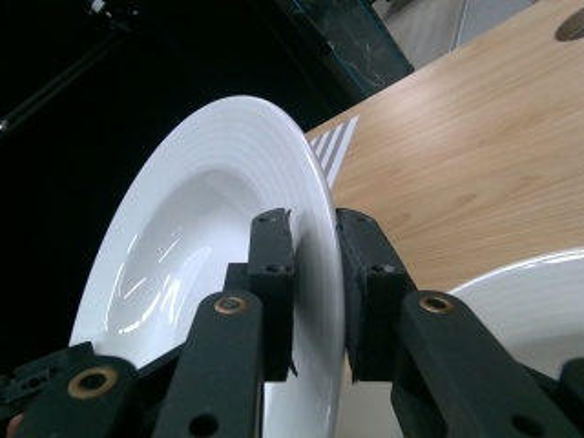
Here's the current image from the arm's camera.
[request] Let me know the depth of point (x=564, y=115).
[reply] 0.26 meters
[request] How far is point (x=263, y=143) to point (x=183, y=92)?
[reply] 1.42 meters
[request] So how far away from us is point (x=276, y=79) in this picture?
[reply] 1.45 meters
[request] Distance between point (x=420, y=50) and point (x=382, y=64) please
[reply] 0.57 meters
